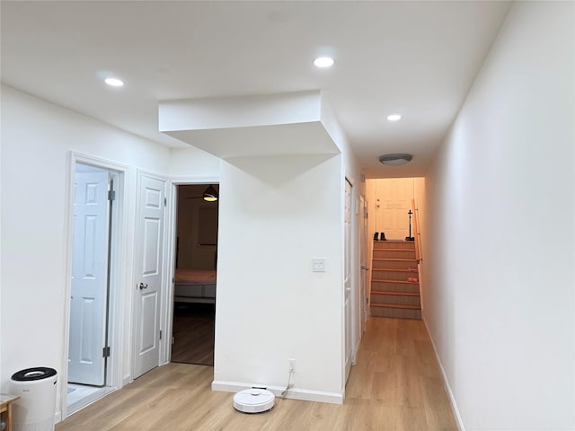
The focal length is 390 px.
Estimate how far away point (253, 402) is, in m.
3.170
